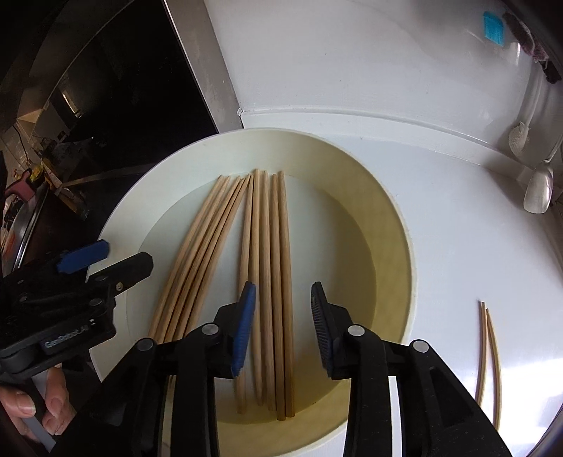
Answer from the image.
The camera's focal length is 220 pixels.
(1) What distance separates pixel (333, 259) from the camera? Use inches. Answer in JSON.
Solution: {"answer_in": 7.1}
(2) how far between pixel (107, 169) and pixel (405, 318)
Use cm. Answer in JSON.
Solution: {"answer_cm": 60.1}
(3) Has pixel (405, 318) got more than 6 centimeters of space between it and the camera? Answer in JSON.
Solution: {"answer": true}
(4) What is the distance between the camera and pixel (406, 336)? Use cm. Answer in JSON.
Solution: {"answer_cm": 9.3}
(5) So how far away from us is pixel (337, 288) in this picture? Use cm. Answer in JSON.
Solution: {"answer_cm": 16.8}
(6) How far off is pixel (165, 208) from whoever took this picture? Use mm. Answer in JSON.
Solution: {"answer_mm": 241}
